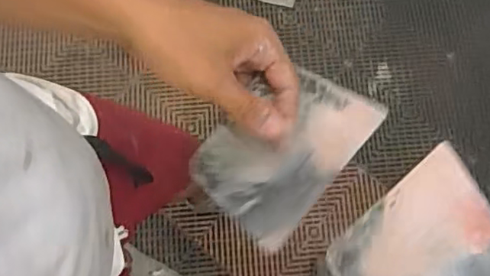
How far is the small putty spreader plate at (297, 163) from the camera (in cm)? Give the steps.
Endpoints: (334, 82), (226, 216)
Physical size ≈ 13.5 cm
Size in the image = √((334 − 226)² + (216 − 82)²) = 172 px
Focal length ≈ 570 px
Distance from the camera = focal length × physical size / size in the image = 570 × 13.5 / 172 = 44.7 cm
